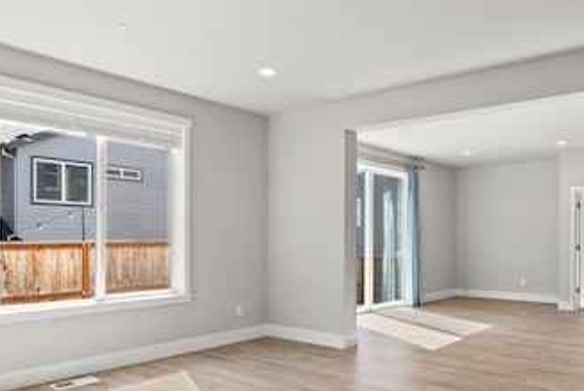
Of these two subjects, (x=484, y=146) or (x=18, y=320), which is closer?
(x=18, y=320)

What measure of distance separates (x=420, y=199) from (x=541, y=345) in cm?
407

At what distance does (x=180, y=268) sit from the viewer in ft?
17.8

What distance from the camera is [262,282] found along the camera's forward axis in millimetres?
6084

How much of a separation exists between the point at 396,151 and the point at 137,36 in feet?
17.0

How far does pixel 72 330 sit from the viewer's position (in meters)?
4.60

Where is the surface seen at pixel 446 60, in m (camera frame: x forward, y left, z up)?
(4.10, -1.31, 1.11)

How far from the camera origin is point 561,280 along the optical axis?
770 cm

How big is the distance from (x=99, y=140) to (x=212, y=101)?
1.26 m

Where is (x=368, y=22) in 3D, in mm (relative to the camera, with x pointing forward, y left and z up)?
(3529, -554, 1173)

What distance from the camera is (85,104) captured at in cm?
485

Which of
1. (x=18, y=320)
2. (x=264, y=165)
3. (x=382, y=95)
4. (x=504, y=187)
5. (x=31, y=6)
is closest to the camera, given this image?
(x=31, y=6)

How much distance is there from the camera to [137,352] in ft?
16.2

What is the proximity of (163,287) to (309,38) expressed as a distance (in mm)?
3041

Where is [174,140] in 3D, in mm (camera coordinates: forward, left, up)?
(5501, 1161, 530)

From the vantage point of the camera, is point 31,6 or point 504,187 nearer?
point 31,6

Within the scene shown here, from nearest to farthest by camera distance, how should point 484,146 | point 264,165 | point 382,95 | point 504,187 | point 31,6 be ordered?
point 31,6, point 382,95, point 264,165, point 484,146, point 504,187

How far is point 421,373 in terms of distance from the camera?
13.8ft

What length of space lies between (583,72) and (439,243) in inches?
237

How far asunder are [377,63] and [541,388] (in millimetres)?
3045

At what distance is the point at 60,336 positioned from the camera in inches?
178

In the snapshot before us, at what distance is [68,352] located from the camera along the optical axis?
455cm

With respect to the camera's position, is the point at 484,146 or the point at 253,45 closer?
the point at 253,45
